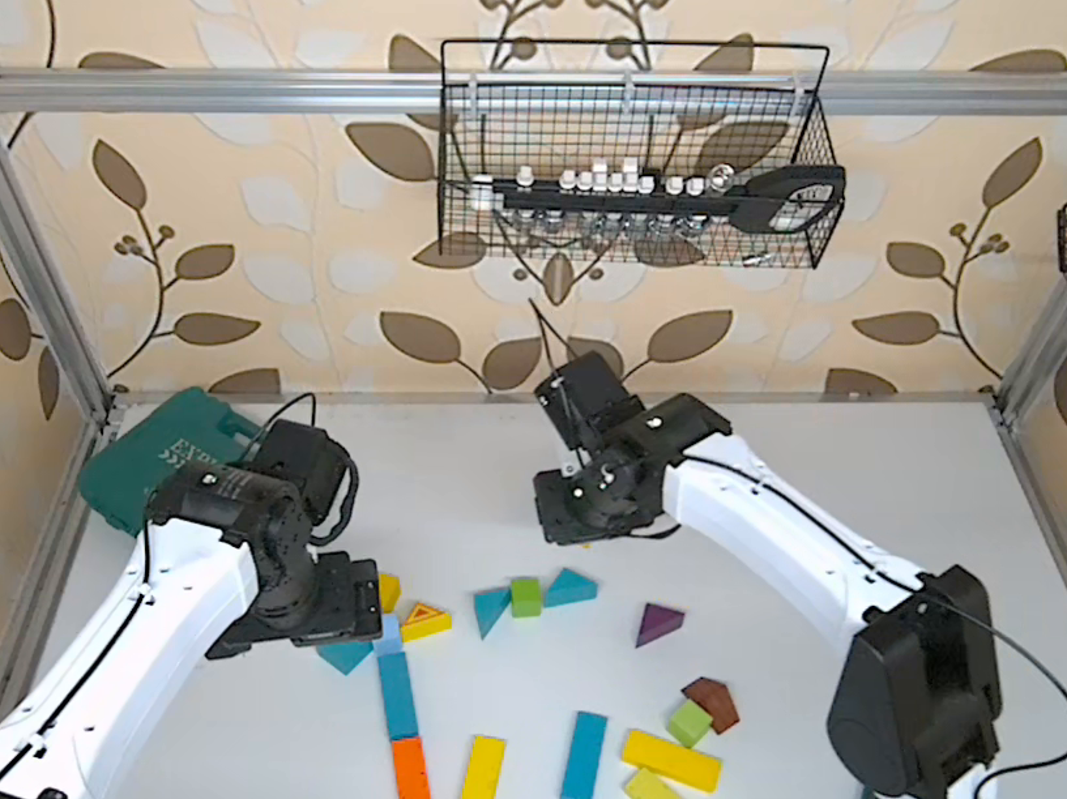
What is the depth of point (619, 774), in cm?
91.9
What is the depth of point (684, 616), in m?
1.011
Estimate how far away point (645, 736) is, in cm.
93.9
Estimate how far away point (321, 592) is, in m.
0.746
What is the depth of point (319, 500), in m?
0.674
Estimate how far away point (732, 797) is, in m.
0.907
